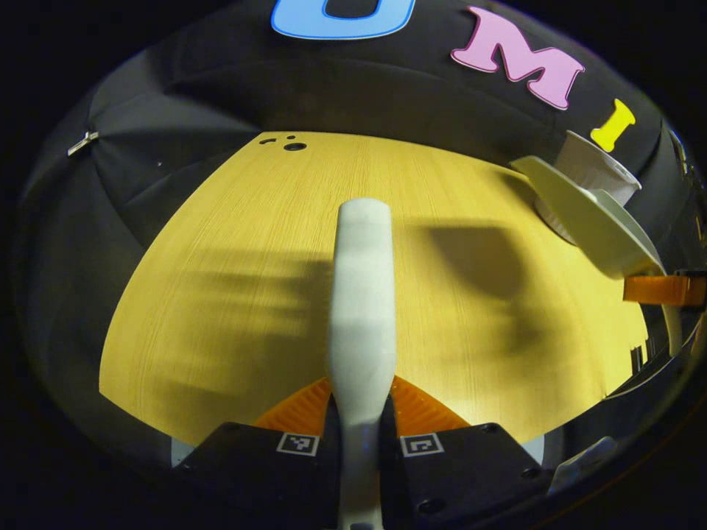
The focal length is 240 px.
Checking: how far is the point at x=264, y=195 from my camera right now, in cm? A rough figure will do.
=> 37
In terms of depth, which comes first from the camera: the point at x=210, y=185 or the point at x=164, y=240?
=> point at x=164, y=240
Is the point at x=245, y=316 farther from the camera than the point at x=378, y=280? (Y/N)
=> Y.
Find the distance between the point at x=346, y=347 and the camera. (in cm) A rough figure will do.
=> 11
